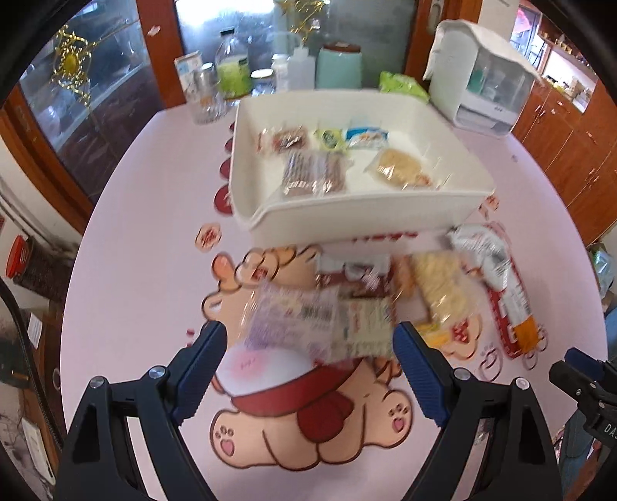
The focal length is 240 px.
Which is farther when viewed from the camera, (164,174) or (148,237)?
(164,174)

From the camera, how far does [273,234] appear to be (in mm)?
242

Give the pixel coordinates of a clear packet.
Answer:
(293, 321)

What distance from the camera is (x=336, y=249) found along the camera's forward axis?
0.277 metres

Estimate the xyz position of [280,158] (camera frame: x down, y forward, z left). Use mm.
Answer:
(-163, 350, 42)

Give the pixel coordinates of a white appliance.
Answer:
(485,85)

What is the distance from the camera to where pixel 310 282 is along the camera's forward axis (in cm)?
25.8

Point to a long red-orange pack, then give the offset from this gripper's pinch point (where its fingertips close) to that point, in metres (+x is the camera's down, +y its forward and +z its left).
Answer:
(508, 304), offset (0.024, 0.102, -0.276)

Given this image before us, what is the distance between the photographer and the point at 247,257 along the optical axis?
271mm

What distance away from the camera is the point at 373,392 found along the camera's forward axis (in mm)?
204

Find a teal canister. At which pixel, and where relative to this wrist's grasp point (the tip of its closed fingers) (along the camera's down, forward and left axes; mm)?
(339,64), offset (-467, 255, -73)

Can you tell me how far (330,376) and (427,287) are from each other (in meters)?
0.134

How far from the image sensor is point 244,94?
436mm

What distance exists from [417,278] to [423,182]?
0.154 meters

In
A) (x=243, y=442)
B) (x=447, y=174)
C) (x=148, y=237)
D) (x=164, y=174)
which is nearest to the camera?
(x=243, y=442)

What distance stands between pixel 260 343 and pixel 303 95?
358 millimetres

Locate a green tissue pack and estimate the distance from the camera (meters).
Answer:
(401, 85), 0.396 meters

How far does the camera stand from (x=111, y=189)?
339mm

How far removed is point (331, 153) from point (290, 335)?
236mm

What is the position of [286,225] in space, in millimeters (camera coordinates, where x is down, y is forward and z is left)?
(-35, 229, 20)

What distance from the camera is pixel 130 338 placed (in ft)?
0.720

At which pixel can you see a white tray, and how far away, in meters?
[369,217], 0.241 meters

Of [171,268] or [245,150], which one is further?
[245,150]
